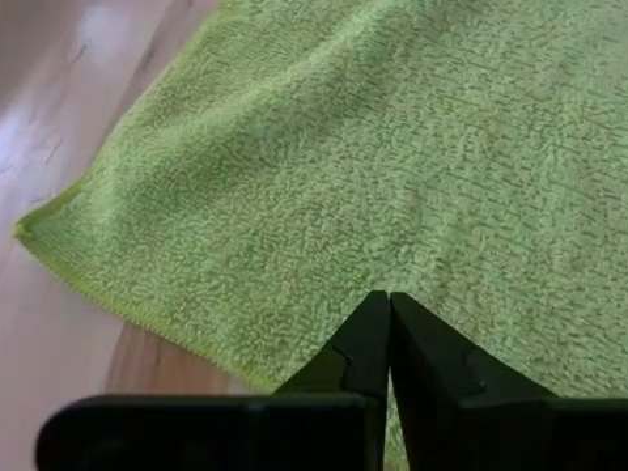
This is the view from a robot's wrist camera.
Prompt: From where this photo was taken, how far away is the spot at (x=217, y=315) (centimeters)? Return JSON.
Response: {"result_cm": 15.2}

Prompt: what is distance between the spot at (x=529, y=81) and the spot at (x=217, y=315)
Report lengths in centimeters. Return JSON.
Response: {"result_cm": 15.5}

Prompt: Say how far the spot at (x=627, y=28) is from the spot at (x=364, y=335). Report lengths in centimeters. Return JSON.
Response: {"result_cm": 19.2}

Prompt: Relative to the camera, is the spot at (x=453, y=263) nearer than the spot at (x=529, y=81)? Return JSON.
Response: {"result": true}

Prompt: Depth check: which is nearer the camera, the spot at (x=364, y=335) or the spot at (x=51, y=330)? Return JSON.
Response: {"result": "spot at (x=364, y=335)"}

